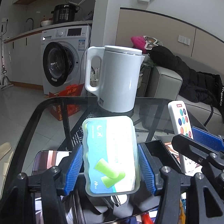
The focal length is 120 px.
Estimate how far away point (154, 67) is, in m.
1.031
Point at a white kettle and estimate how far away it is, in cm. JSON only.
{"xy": [115, 78], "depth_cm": 37.6}
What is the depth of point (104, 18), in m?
0.828
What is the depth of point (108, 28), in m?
0.989
